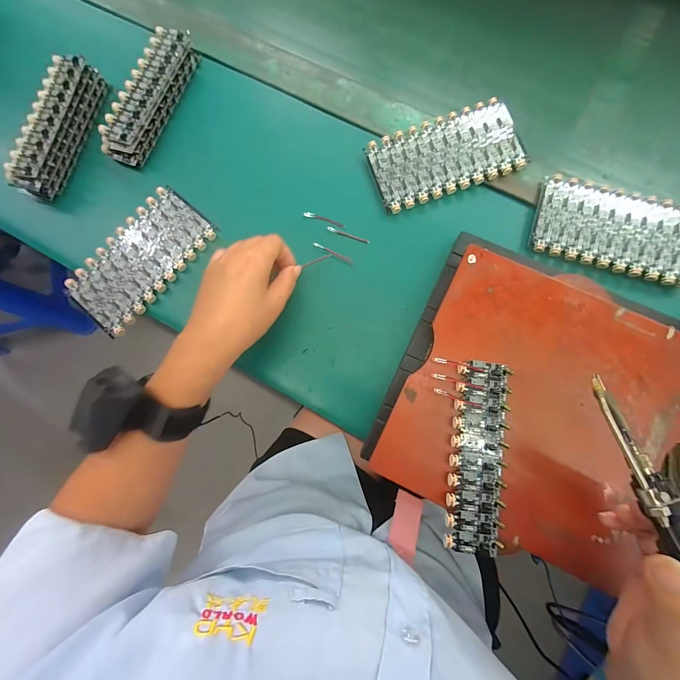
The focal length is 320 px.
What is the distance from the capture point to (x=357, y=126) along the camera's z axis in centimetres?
37.1

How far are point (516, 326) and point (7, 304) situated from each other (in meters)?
1.35

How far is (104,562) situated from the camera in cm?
22.6

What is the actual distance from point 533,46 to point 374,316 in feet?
1.24

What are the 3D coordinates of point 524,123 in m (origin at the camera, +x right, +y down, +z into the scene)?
(0.216, -0.253, 0.376)

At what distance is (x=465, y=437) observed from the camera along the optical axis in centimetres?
27.9

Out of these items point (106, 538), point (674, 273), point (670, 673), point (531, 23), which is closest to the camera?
point (670, 673)

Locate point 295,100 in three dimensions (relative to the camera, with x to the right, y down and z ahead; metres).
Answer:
(-0.053, -0.284, 0.382)

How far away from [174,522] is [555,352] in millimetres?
785

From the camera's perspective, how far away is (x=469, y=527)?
0.27 metres

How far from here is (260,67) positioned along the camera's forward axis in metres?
0.39

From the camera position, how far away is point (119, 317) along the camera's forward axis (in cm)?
34.9

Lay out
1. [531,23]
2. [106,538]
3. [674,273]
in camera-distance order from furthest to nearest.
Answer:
[531,23]
[674,273]
[106,538]

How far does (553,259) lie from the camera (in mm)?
338

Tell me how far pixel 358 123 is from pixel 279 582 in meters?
0.45

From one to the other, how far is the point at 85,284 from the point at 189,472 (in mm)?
550

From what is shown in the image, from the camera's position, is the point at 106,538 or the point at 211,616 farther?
the point at 106,538

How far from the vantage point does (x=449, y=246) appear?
345 millimetres

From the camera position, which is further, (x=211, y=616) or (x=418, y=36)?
(x=418, y=36)

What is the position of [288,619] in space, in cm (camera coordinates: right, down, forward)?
(-3.1, 16.7, 19.2)

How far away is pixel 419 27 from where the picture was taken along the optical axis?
1.309 ft

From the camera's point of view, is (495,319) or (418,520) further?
(418,520)

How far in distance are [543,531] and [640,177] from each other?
38.6 cm
